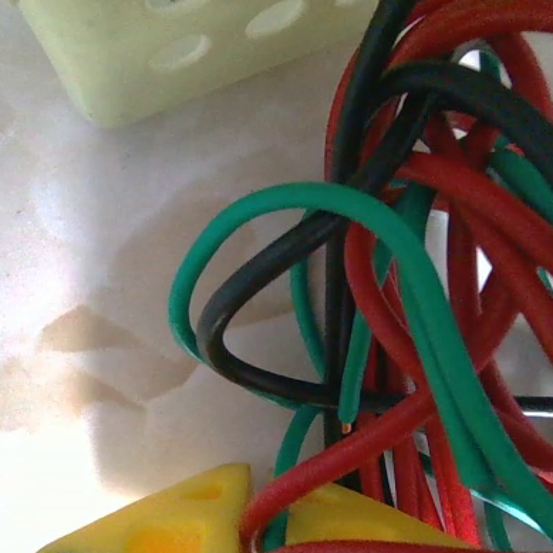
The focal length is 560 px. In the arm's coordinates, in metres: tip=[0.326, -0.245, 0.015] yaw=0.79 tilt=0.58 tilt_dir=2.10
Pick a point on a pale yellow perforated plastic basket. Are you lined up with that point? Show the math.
Pale yellow perforated plastic basket: pixel (142, 30)
Where the gripper would land: (258, 496)
Error right in the picture ~ -0.020 m
Error up in the picture ~ 0.063 m
Picture right, in the arm's axes = (cos(yaw), sin(yaw)) = (cos(0.79), sin(0.79)) = (0.704, 0.710)
Picture up, in the arm's axes = (-sin(yaw), cos(yaw)) = (-0.710, 0.704)
Move = error right * picture right + error up * picture up = -0.020 * (0.704, 0.710) + 0.063 * (-0.710, 0.704) = (-0.059, 0.030) m
Target = tip + move = (0.326, -0.245) + (-0.059, 0.030) = (0.267, -0.215) m
Distance to move = sqrt((-0.059)**2 + 0.030**2) = 0.066 m
Lined up (within 0.02 m)? 0.066 >= 0.02, so no
